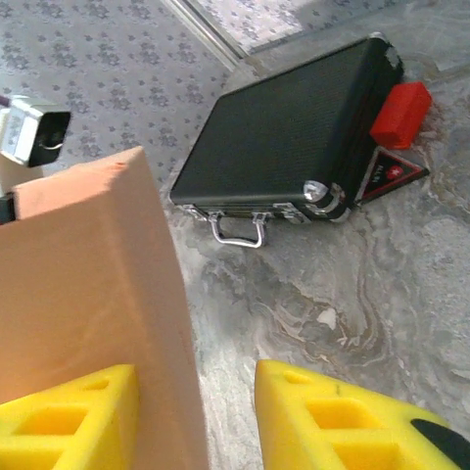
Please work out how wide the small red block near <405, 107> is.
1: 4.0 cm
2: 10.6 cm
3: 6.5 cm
1
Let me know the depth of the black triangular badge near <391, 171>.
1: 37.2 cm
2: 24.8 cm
1
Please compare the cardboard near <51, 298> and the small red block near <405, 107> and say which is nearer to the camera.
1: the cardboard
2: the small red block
1
